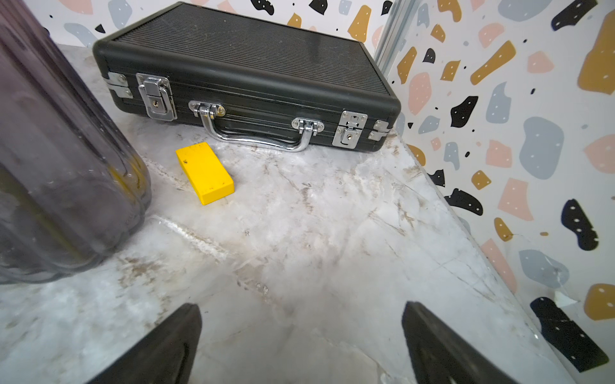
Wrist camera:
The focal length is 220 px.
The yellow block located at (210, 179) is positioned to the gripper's left.
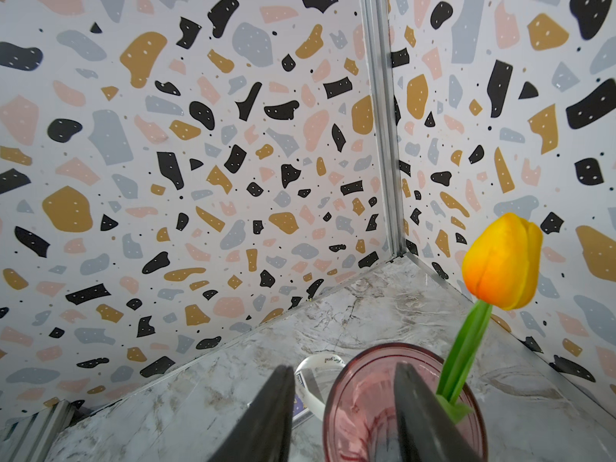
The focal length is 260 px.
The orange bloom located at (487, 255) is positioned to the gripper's right.
